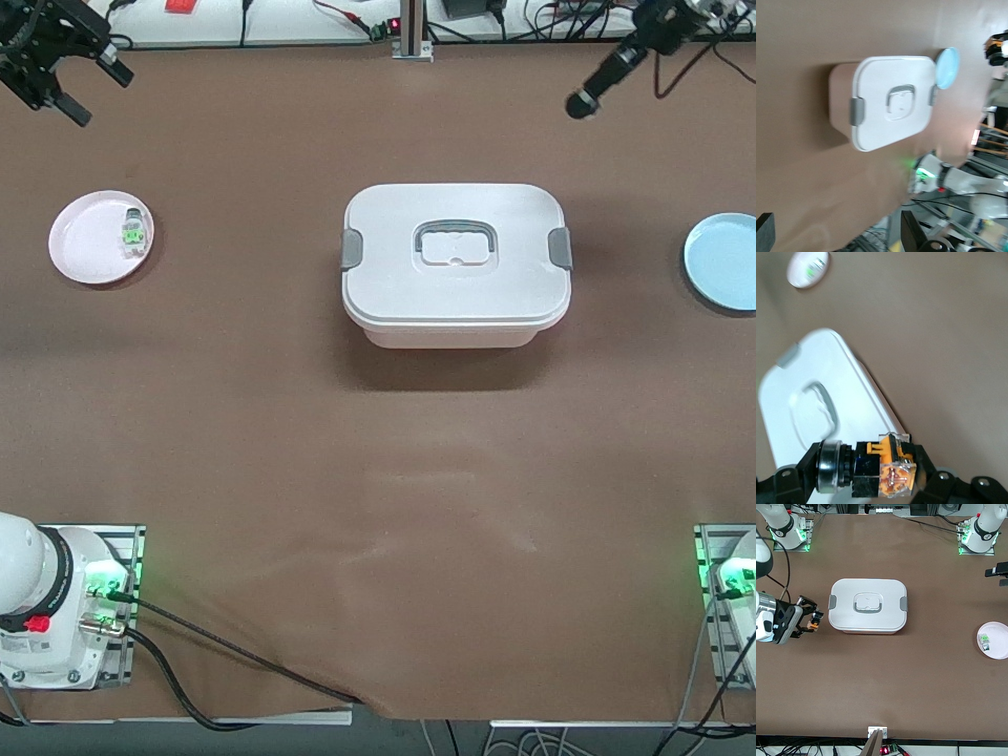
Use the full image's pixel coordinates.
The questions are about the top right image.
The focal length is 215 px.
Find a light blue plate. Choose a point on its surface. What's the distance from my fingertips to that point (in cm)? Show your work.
Where the fingertips would meet: at (839, 216), depth: about 16.4 cm
Light blue plate: at (947, 67), depth: about 97.0 cm
Forward = object depth - fingertip depth = 97.0 - 16.4 = 80.6 cm
Right of the fingertips: about 44.1 cm
Down from the fingertips: about -37.1 cm
Distance = sqrt(forward^2 + right^2 + down^2) = sqrt(80.6^2 + 44.1^2 + (-37.1)^2) = 99.1 cm
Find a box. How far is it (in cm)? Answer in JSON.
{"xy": [893, 102], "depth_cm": 56.5}
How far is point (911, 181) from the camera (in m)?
1.10
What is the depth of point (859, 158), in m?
0.79
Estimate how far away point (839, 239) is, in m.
0.86
